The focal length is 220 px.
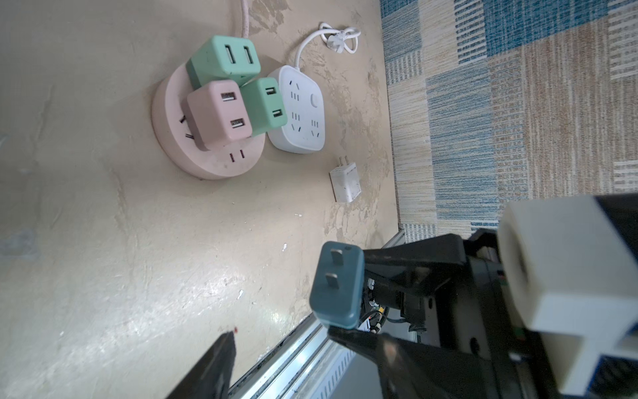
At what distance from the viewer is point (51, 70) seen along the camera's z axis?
14.5 centimetres

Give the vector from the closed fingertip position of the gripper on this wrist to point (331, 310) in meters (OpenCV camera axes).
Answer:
(0.014, 0.009, 0.026)

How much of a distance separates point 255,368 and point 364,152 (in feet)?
1.423

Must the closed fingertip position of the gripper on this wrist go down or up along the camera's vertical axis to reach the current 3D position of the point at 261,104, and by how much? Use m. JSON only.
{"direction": "up", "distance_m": 0.121}

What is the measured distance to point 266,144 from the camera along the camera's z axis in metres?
0.288

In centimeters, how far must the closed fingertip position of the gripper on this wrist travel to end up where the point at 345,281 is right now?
4.1

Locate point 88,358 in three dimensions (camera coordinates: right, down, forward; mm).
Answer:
(-149, 106, 152)

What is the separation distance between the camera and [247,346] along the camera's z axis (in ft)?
0.821

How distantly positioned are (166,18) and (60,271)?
20.5cm

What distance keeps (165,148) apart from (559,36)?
0.799m

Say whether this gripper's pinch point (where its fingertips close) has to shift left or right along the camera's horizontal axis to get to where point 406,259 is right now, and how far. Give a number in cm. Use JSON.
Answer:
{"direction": "right", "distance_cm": 6.5}

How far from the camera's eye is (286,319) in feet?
0.984

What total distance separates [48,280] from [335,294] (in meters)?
0.178

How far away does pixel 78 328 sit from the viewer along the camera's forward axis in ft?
0.489

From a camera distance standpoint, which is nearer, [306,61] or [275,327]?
[275,327]

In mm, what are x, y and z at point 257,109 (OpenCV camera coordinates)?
(-42, -68, 193)

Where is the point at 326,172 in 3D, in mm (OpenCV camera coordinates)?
(34, -35, 395)

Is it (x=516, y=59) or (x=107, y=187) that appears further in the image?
(x=516, y=59)

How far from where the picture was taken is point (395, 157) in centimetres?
74.0

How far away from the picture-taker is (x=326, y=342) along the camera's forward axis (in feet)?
1.178

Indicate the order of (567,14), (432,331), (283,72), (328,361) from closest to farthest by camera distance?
(432,331) → (283,72) → (328,361) → (567,14)

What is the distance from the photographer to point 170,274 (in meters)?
0.194

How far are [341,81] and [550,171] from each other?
1.752ft

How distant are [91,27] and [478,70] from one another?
0.765m

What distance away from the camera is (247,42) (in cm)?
17.9

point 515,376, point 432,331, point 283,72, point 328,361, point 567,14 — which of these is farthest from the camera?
point 567,14

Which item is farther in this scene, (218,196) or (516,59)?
(516,59)
